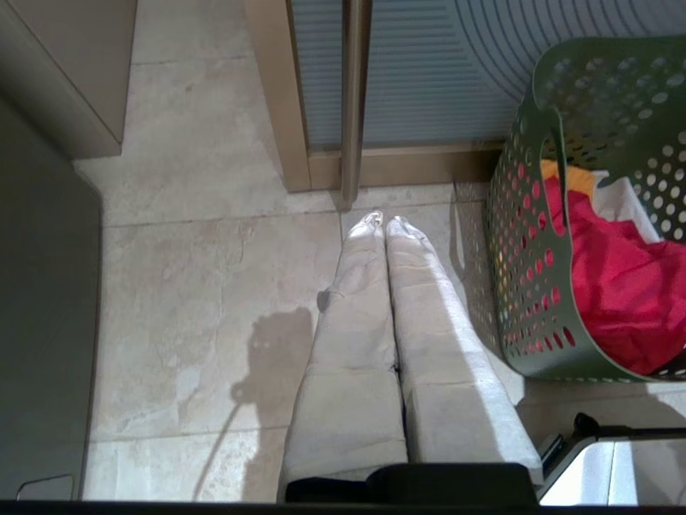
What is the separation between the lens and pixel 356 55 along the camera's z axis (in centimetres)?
44.3

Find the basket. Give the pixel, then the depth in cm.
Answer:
[527, 286], 59.1 cm

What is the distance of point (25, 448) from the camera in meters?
0.57

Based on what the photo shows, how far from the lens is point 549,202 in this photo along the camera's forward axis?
1.710 ft

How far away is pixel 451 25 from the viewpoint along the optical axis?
514 mm

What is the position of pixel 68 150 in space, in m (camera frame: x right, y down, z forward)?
(-0.491, -0.191, 0.828)

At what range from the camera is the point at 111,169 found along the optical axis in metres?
0.87

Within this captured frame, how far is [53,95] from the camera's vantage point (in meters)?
0.70

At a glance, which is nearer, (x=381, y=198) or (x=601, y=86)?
(x=601, y=86)

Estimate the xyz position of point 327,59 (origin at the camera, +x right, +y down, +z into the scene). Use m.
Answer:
(-0.018, -0.235, 0.552)

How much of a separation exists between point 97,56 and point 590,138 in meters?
0.81

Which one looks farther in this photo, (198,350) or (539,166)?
(198,350)

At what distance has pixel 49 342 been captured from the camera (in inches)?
25.14

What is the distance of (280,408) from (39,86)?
0.60 metres

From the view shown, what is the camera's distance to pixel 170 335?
30.99 inches

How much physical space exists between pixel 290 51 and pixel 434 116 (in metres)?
0.24

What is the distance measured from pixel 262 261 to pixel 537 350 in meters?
0.46
